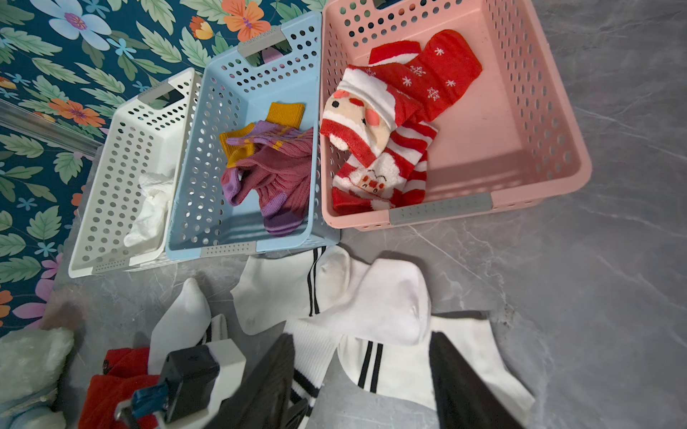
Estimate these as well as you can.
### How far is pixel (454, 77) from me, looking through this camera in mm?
300

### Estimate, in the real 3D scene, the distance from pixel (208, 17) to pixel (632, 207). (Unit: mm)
600

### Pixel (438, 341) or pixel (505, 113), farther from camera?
pixel (505, 113)

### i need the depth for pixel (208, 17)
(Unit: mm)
396

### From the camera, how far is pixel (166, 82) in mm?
415

